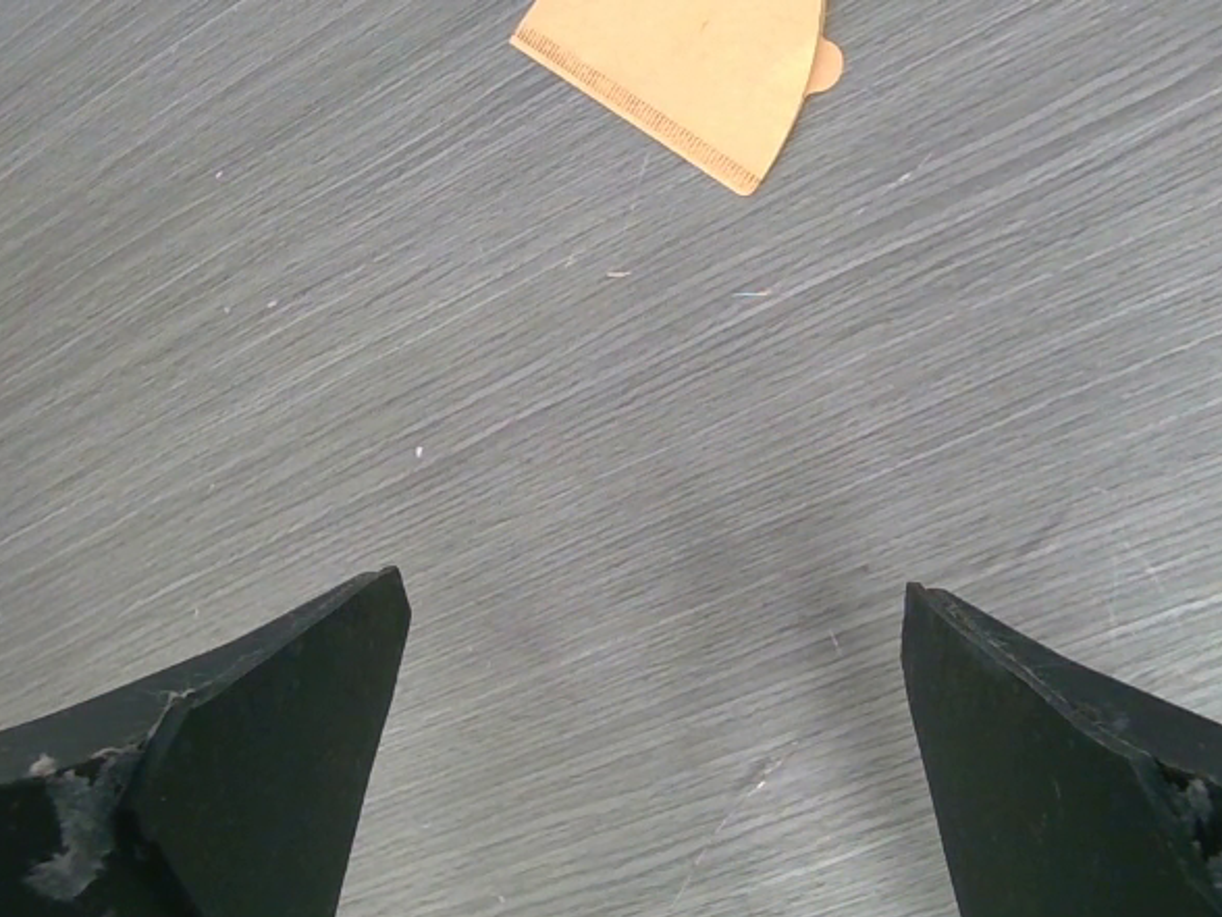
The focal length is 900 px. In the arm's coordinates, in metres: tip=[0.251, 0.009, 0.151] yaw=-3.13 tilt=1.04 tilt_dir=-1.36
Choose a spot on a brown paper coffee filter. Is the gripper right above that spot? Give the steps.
Brown paper coffee filter: at (707, 67)
Spot straight below the gripper: (798, 612)
Gap right in the picture ≈ -0.028 m
Gap up in the picture ≈ 0.185 m
Picture right, in the arm's axes = (cos(yaw), sin(yaw)) = (cos(-3.13), sin(-3.13)) = (-1.000, -0.012)
Picture up, in the arm's axes = (-sin(yaw), cos(yaw)) = (0.012, -1.000)
Move = gap right × picture right + gap up × picture up = -0.028 × (-1.000, -0.012) + 0.185 × (0.012, -1.000) = (0.030, -0.185) m
Target = tip + move = (0.251, 0.009) + (0.030, -0.185) = (0.281, -0.176) m
Distance to move = √(0.030² + (-0.185)²) = 0.187 m
Lined up (within 0.02 m)? 0.187 ≥ 0.02, so no
